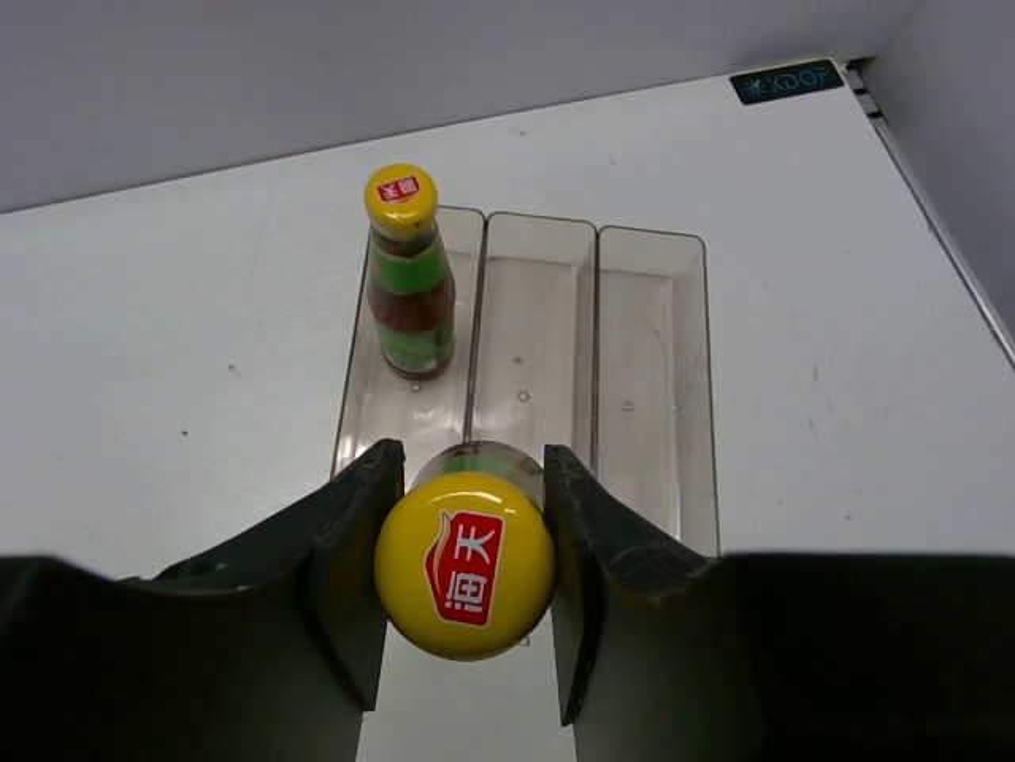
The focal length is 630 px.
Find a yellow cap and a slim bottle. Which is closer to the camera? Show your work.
Yellow cap: at (463, 559), depth ≈ 10.5 cm
Slim bottle: at (409, 281), depth ≈ 32.5 cm
Comparison: 10.5 < 32.5
Closer to the camera: yellow cap
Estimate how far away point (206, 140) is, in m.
0.46
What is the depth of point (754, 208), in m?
0.53
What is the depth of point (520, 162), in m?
0.52
